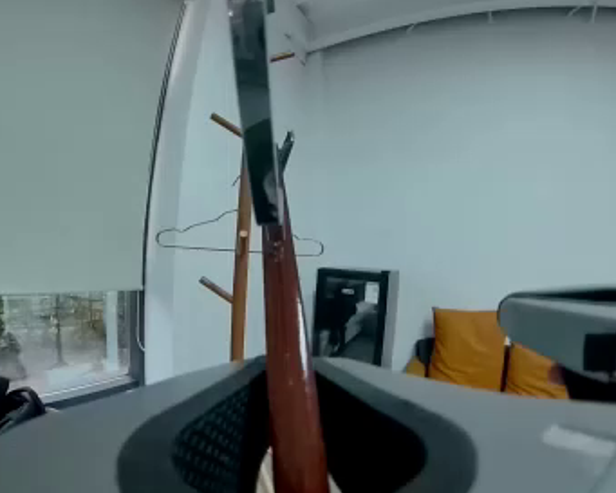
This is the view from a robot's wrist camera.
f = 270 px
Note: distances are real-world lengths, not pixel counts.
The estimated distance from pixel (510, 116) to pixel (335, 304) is 5.1 ft.
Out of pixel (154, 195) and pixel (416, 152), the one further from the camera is pixel (416, 152).
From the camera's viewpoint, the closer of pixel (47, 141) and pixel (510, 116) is pixel (47, 141).
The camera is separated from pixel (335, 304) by 4.8 ft.
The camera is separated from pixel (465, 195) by 5.0 ft.
